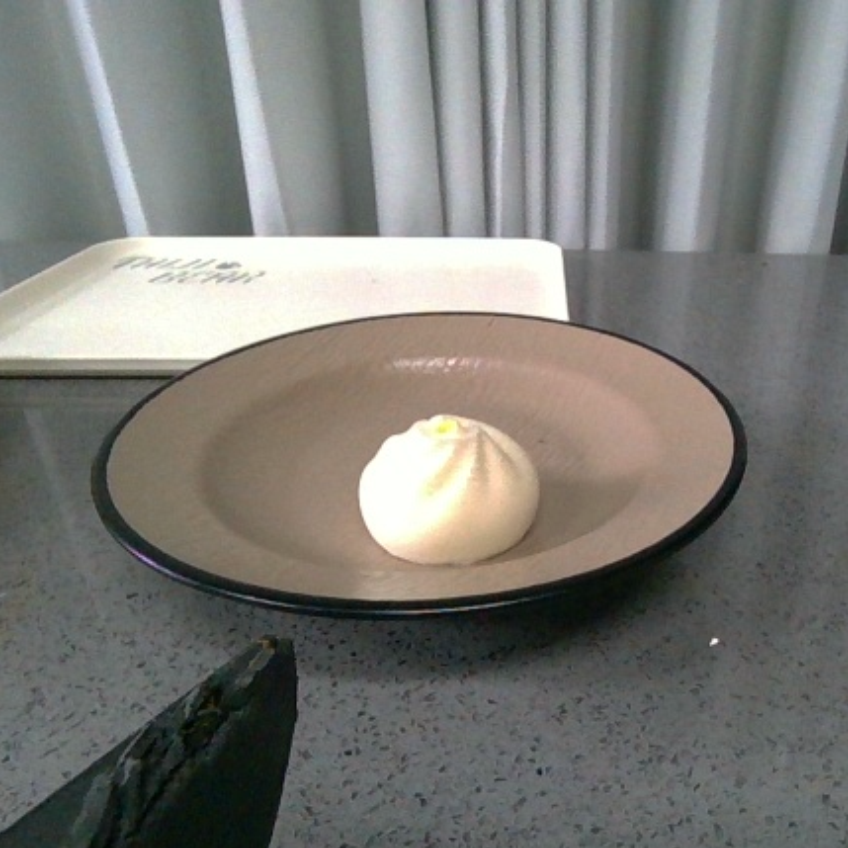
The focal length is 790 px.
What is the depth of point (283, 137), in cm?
64.9
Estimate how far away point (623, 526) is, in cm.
23.9
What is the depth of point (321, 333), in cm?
35.8
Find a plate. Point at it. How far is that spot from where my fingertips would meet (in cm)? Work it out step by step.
Where the fingertips would meet: pixel (596, 660), depth ≈ 10.0 cm
Plate: pixel (224, 483), depth ≈ 28.5 cm
Ahead = object depth - fingertip depth = 28.5 - 10.0 = 18.5 cm
Right of the fingertips ≈ -12.0 cm
Down from the fingertips ≈ -2.3 cm
Total distance = √(ahead² + right² + down²) = √(18.5² + (-12.0)² + (-2.3)²) = 22.2 cm
